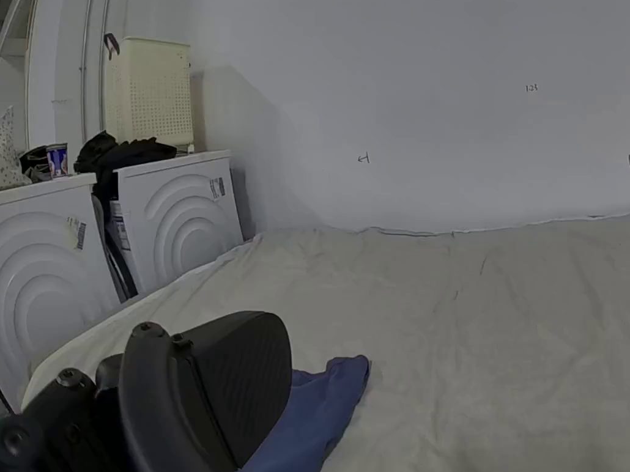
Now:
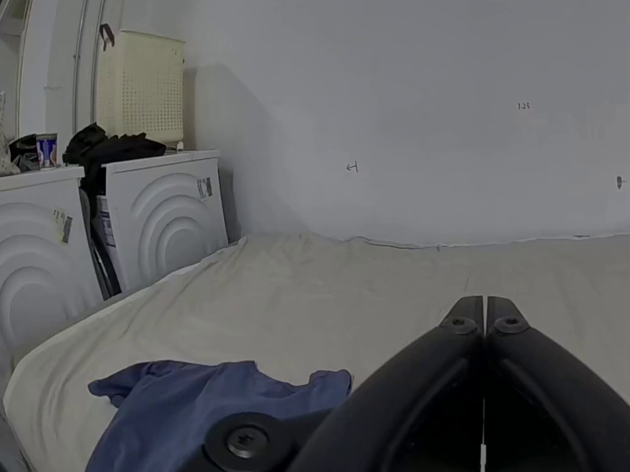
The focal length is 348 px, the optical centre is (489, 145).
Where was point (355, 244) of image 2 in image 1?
[370, 235]
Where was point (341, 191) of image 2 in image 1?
[353, 182]
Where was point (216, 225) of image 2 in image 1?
[231, 224]
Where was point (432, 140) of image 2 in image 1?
[441, 127]
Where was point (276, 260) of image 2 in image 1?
[291, 254]
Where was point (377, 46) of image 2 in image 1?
[382, 37]
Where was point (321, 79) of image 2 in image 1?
[328, 73]
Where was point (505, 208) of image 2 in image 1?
[518, 192]
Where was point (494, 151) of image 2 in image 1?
[504, 135]
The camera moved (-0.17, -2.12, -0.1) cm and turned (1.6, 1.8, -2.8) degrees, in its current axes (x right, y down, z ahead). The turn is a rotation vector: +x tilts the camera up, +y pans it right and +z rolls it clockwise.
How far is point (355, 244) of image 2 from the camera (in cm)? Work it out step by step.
Same point in image 1: (370, 235)
Lens distortion: too large to triangulate
Estimated depth ~ 108.3 cm
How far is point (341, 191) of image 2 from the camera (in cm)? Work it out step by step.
Same point in image 1: (353, 182)
Lens distortion: too large to triangulate
Estimated depth ~ 124.5 cm
